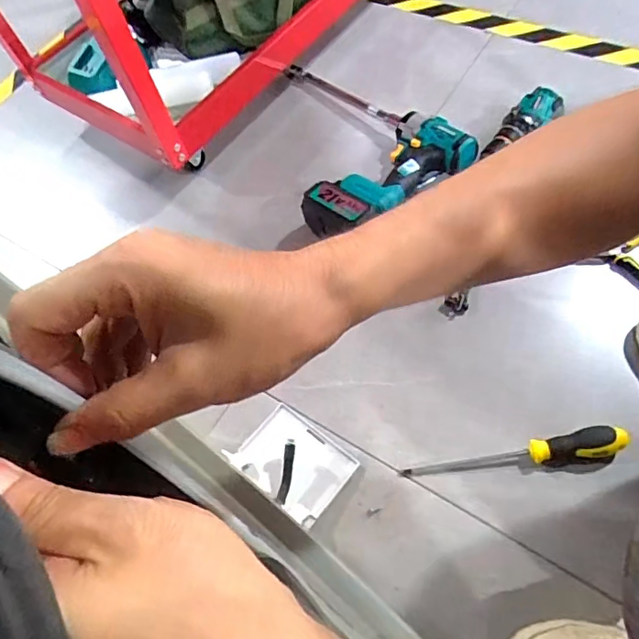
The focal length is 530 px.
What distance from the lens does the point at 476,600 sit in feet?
1.69

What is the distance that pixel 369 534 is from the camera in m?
0.55

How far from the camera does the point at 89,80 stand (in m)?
0.76

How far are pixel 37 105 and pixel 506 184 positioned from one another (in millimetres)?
814

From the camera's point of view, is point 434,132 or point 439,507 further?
point 434,132

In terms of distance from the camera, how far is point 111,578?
151 millimetres

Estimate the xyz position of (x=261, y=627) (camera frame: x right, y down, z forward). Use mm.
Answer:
(-17, 91, 161)

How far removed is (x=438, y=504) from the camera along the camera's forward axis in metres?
0.56

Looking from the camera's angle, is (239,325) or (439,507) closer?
(239,325)

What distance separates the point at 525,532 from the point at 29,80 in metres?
0.89

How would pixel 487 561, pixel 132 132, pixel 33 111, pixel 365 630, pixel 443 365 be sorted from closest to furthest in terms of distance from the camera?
1. pixel 365 630
2. pixel 487 561
3. pixel 443 365
4. pixel 132 132
5. pixel 33 111

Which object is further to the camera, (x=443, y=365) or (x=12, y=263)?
(x=12, y=263)

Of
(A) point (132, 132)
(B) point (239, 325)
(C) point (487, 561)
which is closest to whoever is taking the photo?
(B) point (239, 325)

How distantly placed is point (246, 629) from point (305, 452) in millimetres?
445

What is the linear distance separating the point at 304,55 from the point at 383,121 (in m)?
0.16

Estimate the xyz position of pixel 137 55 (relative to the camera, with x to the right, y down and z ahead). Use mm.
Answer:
(-195, -283, 561)

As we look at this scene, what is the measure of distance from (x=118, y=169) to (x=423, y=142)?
466mm

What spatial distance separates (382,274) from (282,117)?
0.65m

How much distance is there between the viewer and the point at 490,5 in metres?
0.99

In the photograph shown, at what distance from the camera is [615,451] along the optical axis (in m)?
0.53

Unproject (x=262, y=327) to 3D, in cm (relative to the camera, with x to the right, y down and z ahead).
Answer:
(-2.0, 0.3, 18.9)

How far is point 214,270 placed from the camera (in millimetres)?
187

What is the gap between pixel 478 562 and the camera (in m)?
0.53
